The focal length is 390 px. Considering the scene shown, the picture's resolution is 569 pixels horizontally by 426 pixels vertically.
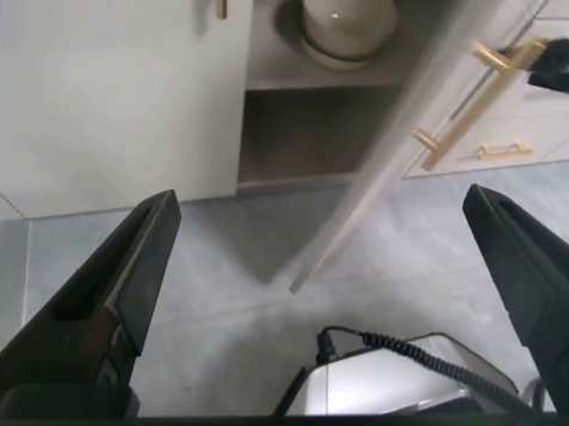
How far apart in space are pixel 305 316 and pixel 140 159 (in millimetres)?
472

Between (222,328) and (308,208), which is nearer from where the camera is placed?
(222,328)

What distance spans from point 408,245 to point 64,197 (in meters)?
0.758

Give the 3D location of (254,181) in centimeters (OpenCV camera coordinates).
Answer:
(-6.2, -6.5, 80.9)

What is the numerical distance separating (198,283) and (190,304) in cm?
4.8

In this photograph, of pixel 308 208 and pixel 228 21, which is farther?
pixel 308 208

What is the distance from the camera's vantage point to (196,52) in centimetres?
47.8

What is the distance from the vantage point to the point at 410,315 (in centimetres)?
89.6

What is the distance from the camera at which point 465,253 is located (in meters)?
0.984

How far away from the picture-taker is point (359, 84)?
0.591m

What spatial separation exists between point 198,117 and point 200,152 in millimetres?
88

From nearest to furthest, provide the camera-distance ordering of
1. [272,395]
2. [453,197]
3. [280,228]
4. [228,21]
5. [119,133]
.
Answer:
1. [228,21]
2. [119,133]
3. [272,395]
4. [280,228]
5. [453,197]

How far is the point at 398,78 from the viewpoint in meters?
0.611

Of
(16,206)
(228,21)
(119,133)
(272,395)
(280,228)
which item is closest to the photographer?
(228,21)

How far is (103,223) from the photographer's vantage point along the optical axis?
855 mm

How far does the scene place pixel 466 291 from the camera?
37.31 inches

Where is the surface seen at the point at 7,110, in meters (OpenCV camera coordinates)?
(-0.350, -0.130, 0.496)

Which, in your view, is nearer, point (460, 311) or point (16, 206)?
point (16, 206)

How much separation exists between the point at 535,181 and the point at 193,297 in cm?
102.4

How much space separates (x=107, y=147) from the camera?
601 millimetres

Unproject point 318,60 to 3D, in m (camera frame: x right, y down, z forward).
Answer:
(0.052, -0.232, 0.591)

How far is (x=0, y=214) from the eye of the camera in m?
0.691

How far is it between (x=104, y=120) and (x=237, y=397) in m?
0.565
